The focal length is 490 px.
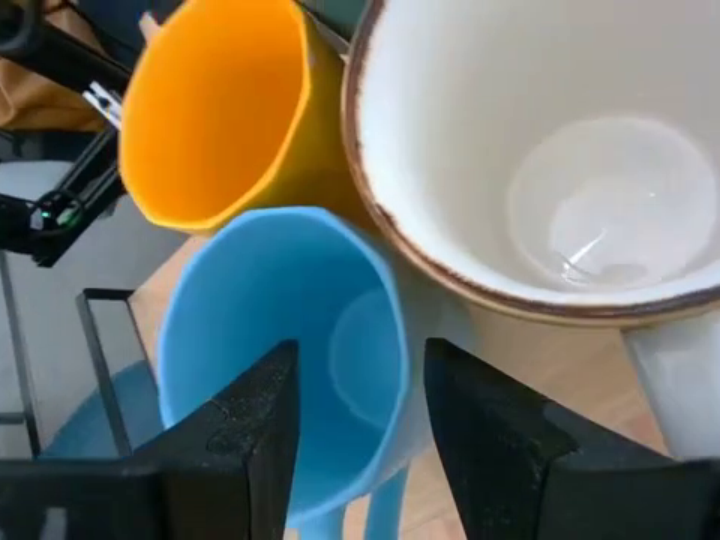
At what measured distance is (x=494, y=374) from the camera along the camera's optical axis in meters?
0.09

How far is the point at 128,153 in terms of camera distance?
17.7 centimetres

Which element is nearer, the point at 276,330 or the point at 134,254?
the point at 276,330

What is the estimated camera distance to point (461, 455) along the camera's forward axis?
85 mm

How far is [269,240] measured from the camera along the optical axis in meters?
0.15

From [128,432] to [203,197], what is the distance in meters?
0.15

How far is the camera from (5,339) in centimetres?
221.3

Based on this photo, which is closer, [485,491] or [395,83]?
[485,491]

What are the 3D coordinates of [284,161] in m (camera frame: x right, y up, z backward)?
(-0.022, 0.032, -0.140)

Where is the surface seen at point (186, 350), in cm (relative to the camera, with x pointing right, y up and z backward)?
(-5.6, -2.6, -15.1)

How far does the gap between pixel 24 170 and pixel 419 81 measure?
1.21 m

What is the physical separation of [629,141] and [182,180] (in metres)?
0.16

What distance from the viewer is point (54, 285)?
2.08m

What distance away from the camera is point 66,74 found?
41.8cm

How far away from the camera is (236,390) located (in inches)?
2.97

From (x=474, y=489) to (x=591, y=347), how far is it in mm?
125

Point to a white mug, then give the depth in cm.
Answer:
[581,167], 17.9 cm

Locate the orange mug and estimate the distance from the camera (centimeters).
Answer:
(221, 113), 20.4 centimeters

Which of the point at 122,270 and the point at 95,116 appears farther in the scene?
the point at 122,270
